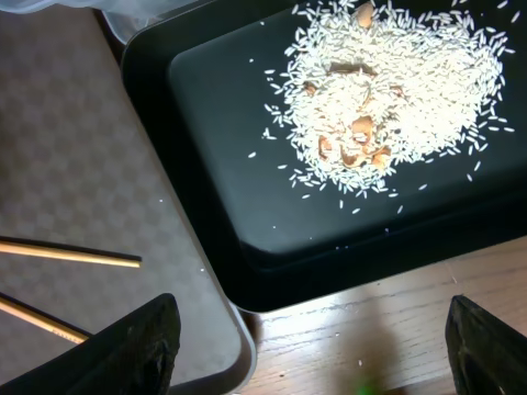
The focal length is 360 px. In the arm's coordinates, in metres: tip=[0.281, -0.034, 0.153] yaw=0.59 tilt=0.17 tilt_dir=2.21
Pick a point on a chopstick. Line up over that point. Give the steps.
Chopstick: pixel (24, 250)
Where the gripper would land: (312, 185)
Error right in the image ~ -0.225 m
Error up in the image ~ -0.055 m
Image right, in the arm's axes = (cos(yaw), sin(yaw)) = (cos(0.59), sin(0.59)) = (0.831, 0.556)
Image up, in the arm's axes = (-sin(yaw), cos(yaw)) = (-0.556, 0.831)
Move = error right * image right + error up * image up = -0.225 * (0.831, 0.556) + (-0.055) * (-0.556, 0.831) = (-0.156, -0.171) m
New position = tip + move = (0.281, -0.034) + (-0.156, -0.171) = (0.125, -0.205) m
Length of the move = sqrt((-0.156)**2 + (-0.171)**2) = 0.231 m
Lined up already (within 0.02 m)? 0.231 >= 0.02, so no
